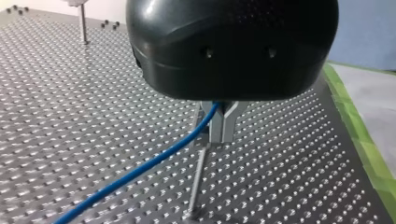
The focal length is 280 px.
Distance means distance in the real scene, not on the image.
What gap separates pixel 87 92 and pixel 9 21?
1.234ft

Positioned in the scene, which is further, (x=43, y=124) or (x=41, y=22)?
(x=41, y=22)

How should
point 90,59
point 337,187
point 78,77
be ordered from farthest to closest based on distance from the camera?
point 90,59
point 78,77
point 337,187

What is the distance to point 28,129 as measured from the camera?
1.299 feet

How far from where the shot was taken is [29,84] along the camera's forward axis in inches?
19.00

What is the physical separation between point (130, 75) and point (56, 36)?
23.5 centimetres

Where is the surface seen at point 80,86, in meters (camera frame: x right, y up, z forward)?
(-0.212, 0.061, 0.502)

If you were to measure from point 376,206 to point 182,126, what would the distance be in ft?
0.951

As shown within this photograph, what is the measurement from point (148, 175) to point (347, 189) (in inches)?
10.72

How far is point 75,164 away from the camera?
14.04 inches

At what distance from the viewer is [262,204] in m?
0.350

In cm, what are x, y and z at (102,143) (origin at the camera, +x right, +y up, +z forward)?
(-13.7, -3.1, 39.5)

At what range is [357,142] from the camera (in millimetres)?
486

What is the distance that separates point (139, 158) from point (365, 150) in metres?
0.365

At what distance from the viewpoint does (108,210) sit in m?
0.314

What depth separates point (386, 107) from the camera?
613 millimetres

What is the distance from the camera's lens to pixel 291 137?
0.471 m

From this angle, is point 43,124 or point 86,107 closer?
point 43,124

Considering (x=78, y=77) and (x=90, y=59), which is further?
(x=90, y=59)

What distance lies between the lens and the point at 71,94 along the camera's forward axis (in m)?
0.479

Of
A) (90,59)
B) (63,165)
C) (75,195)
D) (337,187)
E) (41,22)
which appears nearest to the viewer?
(75,195)

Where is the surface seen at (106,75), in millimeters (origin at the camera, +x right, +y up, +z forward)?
(-181, 85, 542)
